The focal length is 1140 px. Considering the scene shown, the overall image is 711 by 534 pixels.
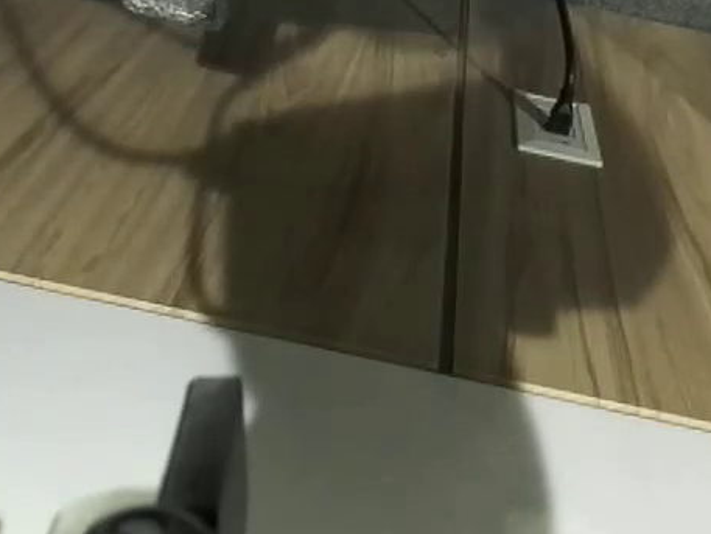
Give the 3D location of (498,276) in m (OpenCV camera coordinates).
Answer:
(0.107, 0.007, 0.850)

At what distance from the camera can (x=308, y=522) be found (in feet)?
2.025

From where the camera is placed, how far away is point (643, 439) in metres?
0.719

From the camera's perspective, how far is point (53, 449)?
0.633m

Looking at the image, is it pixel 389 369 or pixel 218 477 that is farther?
pixel 389 369

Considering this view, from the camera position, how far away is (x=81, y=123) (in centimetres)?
96.2

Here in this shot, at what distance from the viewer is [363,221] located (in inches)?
35.15

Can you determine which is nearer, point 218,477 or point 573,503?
point 218,477

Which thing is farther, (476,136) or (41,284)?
(476,136)

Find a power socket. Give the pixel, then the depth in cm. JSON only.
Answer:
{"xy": [559, 129], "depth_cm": 109.2}

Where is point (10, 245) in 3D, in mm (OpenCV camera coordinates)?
(-239, -15, 792)

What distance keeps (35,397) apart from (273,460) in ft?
0.474

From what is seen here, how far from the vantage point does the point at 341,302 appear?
0.792m

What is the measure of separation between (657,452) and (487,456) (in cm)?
11.1

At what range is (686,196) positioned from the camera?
1014 millimetres

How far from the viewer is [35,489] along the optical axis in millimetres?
607

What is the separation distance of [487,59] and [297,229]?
1.476 feet

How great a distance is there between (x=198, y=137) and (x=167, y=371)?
0.318 m
